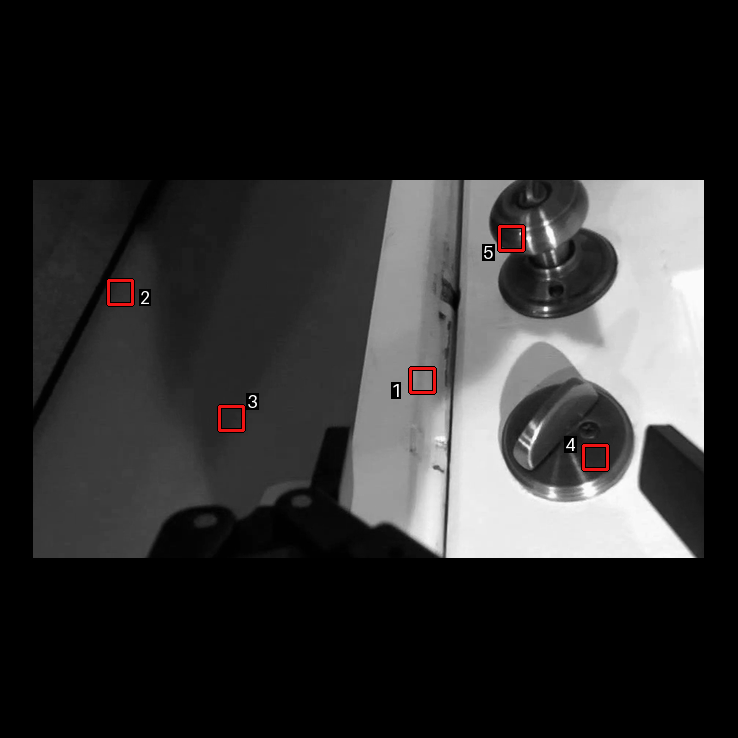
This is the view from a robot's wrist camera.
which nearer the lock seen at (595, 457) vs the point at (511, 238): lock seen at (595, 457)
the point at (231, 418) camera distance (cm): 39
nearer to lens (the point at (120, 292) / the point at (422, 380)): point at (422, 380)
